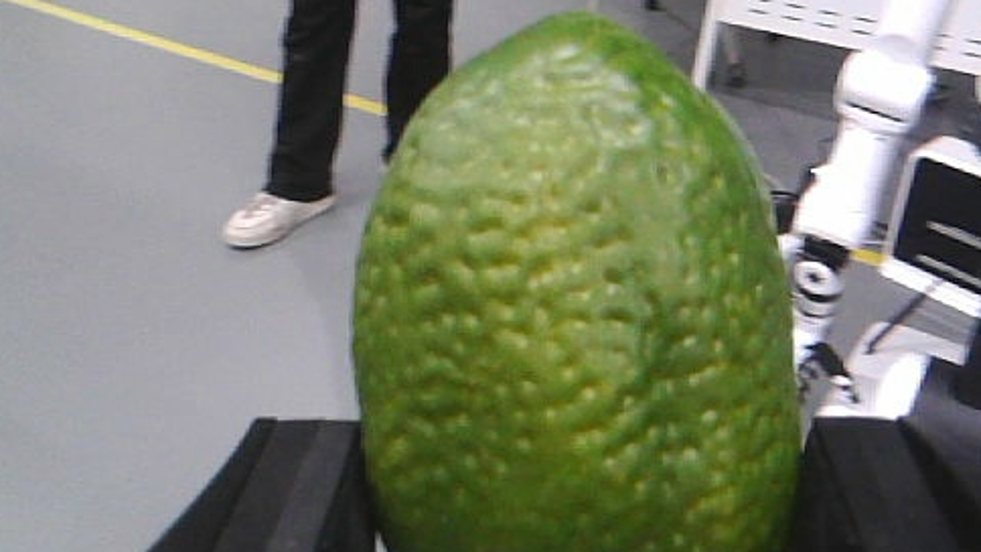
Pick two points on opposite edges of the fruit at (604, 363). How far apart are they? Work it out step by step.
Real size ~ 4.9 cm
Endpoints: (360, 393), (789, 342)
Size in pixels = sqrt((789 - 360)**2 + (393 - 342)**2) = 432 px
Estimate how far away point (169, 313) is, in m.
2.15
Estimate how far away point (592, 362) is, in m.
0.10
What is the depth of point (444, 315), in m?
0.10
